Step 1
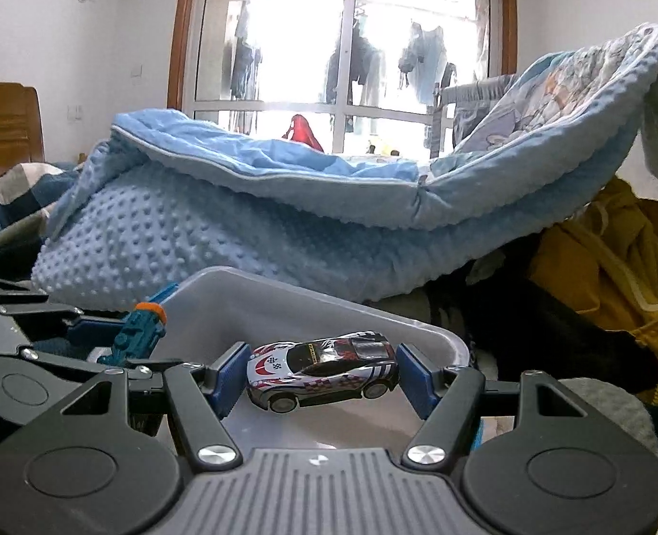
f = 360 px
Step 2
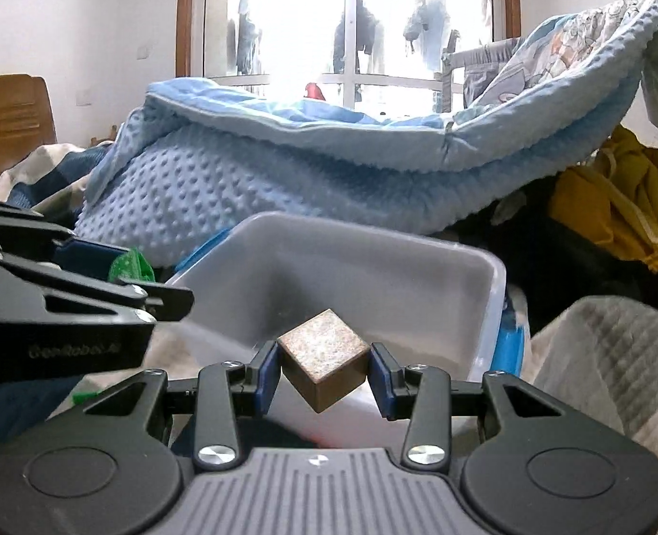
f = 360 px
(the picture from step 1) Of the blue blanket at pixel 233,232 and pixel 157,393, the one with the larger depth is the blue blanket at pixel 233,232.
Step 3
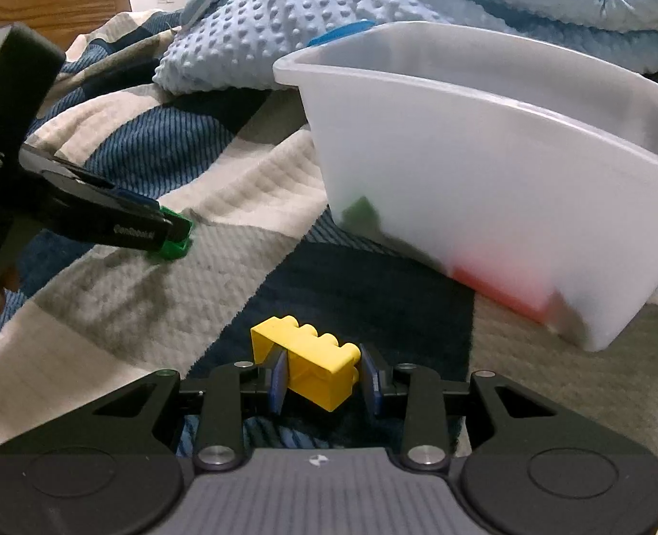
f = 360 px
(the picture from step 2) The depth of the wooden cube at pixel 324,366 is 12.6 cm.
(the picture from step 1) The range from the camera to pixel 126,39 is 180.7 cm.
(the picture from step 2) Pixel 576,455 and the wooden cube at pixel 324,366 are 9.2 cm apart.
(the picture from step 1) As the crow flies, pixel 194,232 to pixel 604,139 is 48.3 cm.
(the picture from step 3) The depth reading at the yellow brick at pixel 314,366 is 12.4 cm.
